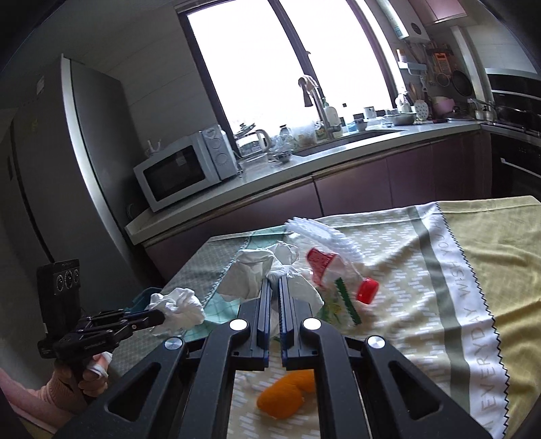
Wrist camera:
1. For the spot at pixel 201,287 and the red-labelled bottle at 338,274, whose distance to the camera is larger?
I'd go with the spot at pixel 201,287.
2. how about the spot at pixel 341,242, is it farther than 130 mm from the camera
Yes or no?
Yes
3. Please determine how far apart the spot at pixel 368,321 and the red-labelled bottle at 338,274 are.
Around 70 mm, point to point.
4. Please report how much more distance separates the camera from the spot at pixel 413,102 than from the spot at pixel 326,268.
by 863 mm
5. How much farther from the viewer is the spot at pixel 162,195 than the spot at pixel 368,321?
by 652 mm
